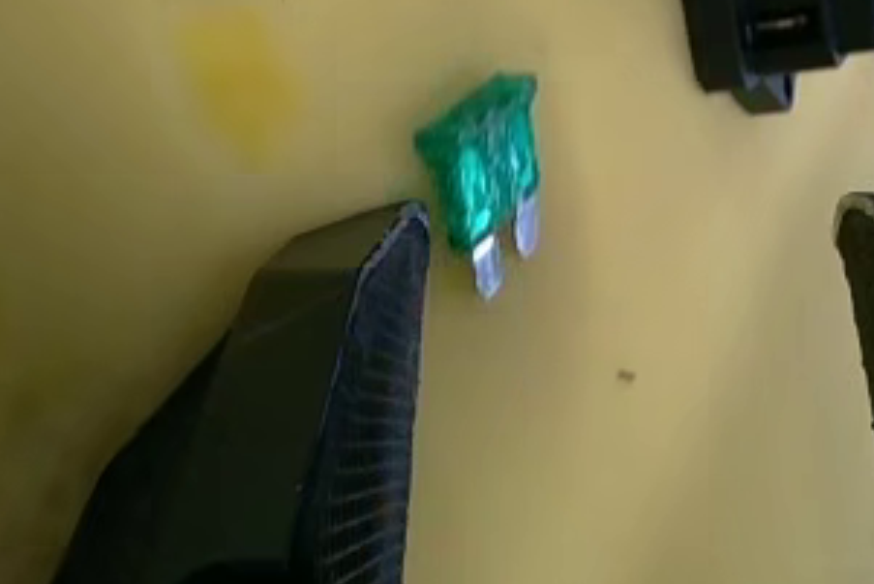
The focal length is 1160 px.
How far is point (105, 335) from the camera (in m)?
0.077
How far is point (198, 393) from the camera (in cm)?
7.8
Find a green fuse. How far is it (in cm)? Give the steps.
Pixel: (480, 167)
Opposite edges: (475, 89), (483, 298)
Span in the image = sqrt((483 - 475)^2 + (298 - 89)^2) = 209 px
Actual span ≈ 2.1 cm
Depth = focal length * actual span / span in the image = 1160 * 2.1 / 209 = 11.7 cm
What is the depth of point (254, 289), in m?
0.083
